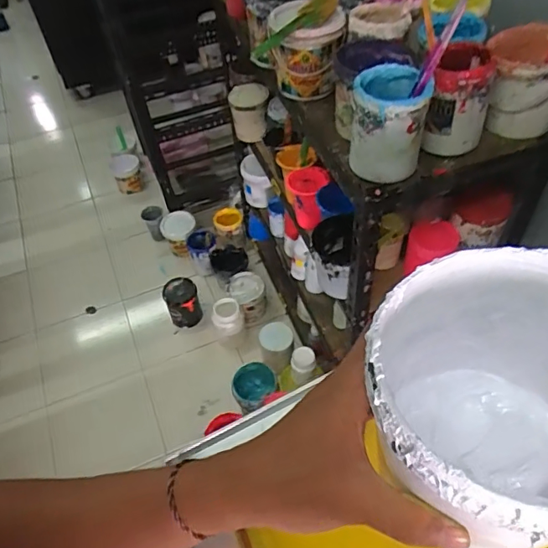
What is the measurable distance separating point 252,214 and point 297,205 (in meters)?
0.694

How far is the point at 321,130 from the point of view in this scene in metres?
0.861

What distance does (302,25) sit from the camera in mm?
774

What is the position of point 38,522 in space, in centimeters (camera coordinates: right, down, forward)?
(-14.6, 15.4, 31.4)

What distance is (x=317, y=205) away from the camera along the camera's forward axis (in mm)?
1008

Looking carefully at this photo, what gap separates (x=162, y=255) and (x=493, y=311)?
1.606m

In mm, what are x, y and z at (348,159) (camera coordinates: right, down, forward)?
(113, -175, 773)

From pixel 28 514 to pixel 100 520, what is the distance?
0.055 metres

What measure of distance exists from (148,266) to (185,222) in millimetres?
211

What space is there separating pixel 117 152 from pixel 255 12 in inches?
53.06

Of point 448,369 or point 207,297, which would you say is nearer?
point 448,369

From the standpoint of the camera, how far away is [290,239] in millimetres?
1329

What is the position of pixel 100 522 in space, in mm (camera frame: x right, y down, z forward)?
(-103, 147, 299)

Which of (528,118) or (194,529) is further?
(528,118)

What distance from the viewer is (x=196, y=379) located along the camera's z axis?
5.038ft

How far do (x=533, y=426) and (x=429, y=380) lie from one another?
0.209 feet

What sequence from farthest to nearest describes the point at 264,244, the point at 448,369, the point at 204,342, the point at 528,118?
1. the point at 264,244
2. the point at 204,342
3. the point at 528,118
4. the point at 448,369

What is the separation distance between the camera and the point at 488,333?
298mm

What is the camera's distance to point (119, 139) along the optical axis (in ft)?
6.841

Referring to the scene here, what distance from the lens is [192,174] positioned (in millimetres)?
2105

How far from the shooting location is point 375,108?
636 millimetres

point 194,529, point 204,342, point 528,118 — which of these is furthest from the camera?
point 204,342

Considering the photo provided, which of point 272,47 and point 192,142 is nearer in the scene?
point 272,47
